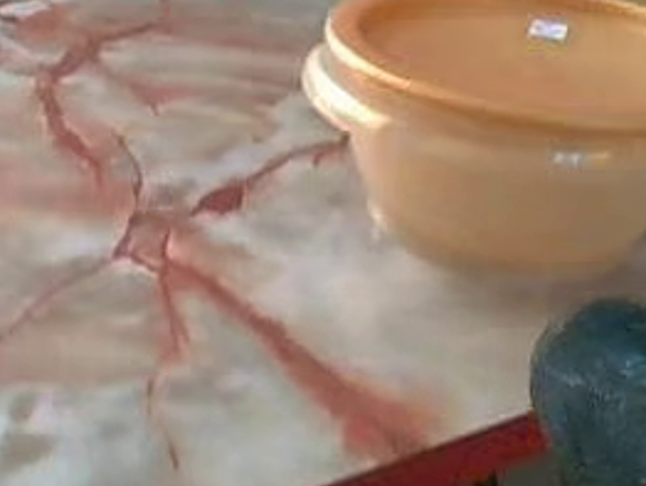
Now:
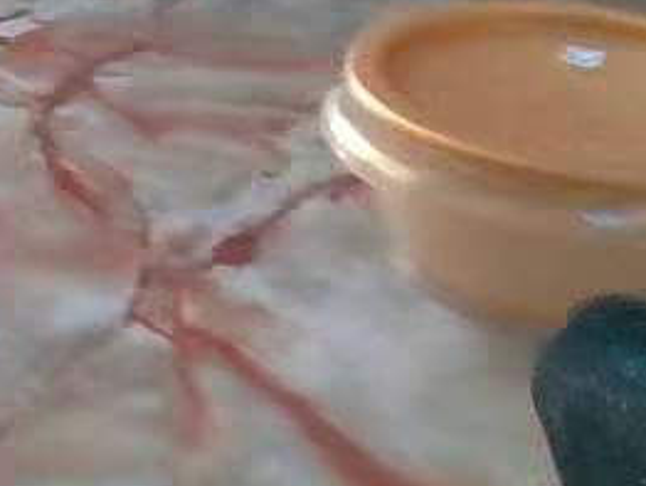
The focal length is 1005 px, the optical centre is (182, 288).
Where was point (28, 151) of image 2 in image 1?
[33, 113]
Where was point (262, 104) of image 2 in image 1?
[257, 80]
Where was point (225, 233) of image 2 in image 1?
[213, 186]
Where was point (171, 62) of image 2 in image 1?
[173, 42]
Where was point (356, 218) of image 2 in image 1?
[336, 176]
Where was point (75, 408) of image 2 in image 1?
[64, 324]
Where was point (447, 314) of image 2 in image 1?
[415, 258]
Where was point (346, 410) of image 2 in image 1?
[314, 333]
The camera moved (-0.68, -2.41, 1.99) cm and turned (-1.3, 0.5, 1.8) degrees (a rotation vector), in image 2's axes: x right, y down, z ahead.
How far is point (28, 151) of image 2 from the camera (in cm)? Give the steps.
Same point in image 1: (33, 113)
Lens distortion: small
Without the rotation = (33, 113) rotated by (1.3, -0.5, -1.8) degrees = (18, 94)
Parallax in y = 94 - 151 = -57 px
Pixels from centre = 94 - 288 = -194 px
Depth = (focal length * move down - pixels from centre * move ahead) / parallax = (1005 * (-2.41) - (-194) * 1.99) / (-57) = (-2422.05 - (-386.06)) / (-57) = -2035.99 / (-57) = 35.7 cm
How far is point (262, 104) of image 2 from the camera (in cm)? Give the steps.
Same point in image 1: (257, 80)
Lens distortion: small
Without the rotation = (257, 80) rotated by (1.3, -0.5, -1.8) degrees = (242, 54)
Parallax in y = 54 - 104 = -50 px
Pixels from centre = 54 - 288 = -234 px
Depth = (focal length * move down - pixels from centre * move ahead) / parallax = (1005 * (-2.41) - (-234) * 1.99) / (-50) = (-2422.05 - (-465.66)) / (-50) = -1956.39 / (-50) = 39.1 cm
